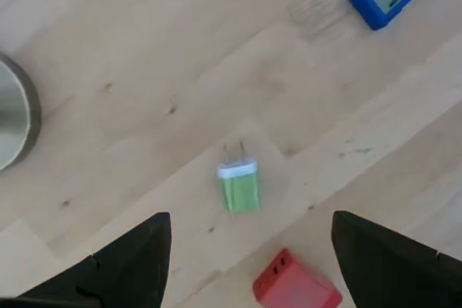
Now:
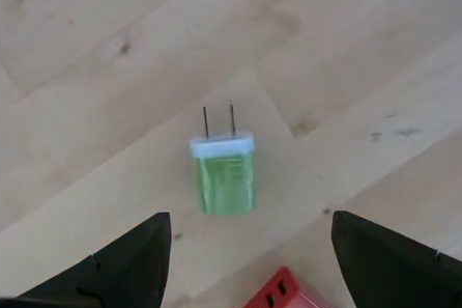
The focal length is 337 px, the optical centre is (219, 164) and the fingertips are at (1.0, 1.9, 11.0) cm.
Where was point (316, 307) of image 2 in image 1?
[308, 274]
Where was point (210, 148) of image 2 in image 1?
[230, 171]
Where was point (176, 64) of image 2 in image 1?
[205, 118]
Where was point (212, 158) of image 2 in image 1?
[231, 177]
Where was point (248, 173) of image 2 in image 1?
[254, 185]
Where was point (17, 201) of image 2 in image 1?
[106, 211]
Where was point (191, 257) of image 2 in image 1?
[220, 244]
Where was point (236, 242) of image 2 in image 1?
[250, 231]
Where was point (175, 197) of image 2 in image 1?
[208, 203]
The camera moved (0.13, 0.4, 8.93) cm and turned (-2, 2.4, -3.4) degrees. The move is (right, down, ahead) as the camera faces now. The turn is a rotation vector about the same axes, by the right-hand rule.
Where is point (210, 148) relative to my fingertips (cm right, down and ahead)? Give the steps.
Same point in image 1: (230, 171)
Lens distortion: small, but the point shifts too little to triangulate reliably
Estimated depth ≈ 14.4 cm
Right of the camera = (x - centre x) · depth / focal length = (210 - 219) · 14.4 / 337 = -0.4 cm
Down from the camera = (y - centre y) · depth / focal length = (148 - 164) · 14.4 / 337 = -0.7 cm
From the fingertips = (right, down, depth) - fingertips = (-0.4, -0.7, 14.4) - (1.0, 1.9, 11.0) = (-1.4, -2.6, 3.4) cm
Between the fingers? no
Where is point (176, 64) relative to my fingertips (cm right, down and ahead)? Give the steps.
Same point in image 1: (205, 118)
Lens distortion: small
With the camera's turn undone = (205, 118) rotated by (2, -2.4, 3.4) degrees = (194, 105)
Disparity in y = 105 - 64 = 41 px
Pixels from centre = 105 - 164 = -59 px
Depth = (focal length · move down - pixels from centre · move ahead) / disparity = (337 · 0.4 - (-59) · 8.93) / 41 = (134.8 - (-526.87)) / 41 = 661.67 / 41 = 16.1 cm
Right of the camera = (x - centre x) · depth / focal length = (176 - 219) · 16.1 / 337 = -2.1 cm
Down from the camera = (y - centre y) · depth / focal length = (64 - 164) · 16.1 / 337 = -4.8 cm
From the fingertips = (right, down, depth) - fingertips = (-2.1, -4.8, 16.1) - (1.0, 1.9, 11.0) = (-3.1, -6.7, 5.1) cm
Between the fingers? no
